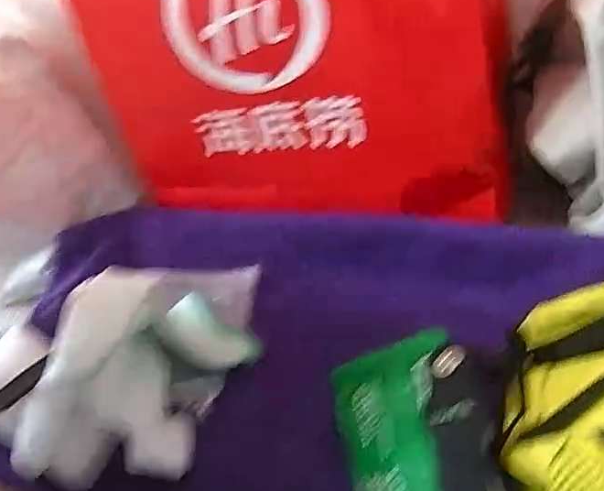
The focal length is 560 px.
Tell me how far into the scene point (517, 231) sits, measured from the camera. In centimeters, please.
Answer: 27.4 centimeters
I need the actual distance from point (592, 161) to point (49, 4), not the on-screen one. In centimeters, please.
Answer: 42.7 centimeters
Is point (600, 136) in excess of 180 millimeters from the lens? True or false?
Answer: true
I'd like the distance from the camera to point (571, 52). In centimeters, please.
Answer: 27.0 centimeters
